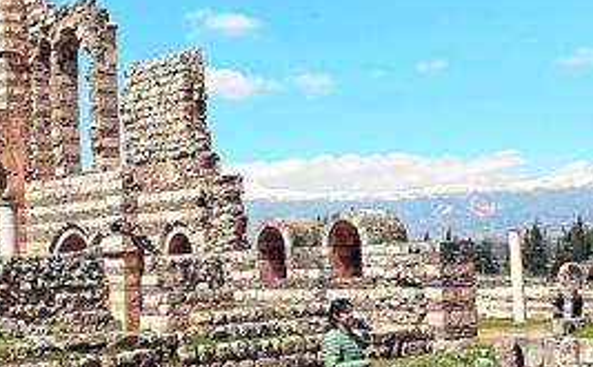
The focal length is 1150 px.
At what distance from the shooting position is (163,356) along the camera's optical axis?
50.1 feet

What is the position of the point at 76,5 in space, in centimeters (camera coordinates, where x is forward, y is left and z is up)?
(3283, 637, 514)

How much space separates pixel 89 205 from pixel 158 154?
243 centimetres

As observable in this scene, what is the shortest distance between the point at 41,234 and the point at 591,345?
21.6 metres

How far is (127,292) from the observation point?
21.1m

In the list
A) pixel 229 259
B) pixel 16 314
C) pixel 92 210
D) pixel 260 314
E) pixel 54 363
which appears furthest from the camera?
pixel 92 210

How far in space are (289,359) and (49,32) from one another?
1998cm

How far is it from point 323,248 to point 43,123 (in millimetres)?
12716

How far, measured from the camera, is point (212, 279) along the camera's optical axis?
80.5 ft

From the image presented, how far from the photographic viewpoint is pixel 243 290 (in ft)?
85.8

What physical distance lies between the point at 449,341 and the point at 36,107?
19.4 metres

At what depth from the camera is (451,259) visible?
2177cm

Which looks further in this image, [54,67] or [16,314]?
[54,67]

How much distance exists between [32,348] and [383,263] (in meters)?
9.74

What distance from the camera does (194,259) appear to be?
2396cm

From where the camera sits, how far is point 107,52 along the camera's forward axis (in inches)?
1285

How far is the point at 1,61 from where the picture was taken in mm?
29973

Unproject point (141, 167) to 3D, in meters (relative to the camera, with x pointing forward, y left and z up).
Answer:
(31.97, 4.37, 0.44)

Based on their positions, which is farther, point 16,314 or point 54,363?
point 16,314

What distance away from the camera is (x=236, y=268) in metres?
26.9

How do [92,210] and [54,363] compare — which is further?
[92,210]

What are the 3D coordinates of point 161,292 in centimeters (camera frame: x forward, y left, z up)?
(2217, 264, -211)

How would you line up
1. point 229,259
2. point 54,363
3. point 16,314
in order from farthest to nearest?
1. point 229,259
2. point 16,314
3. point 54,363
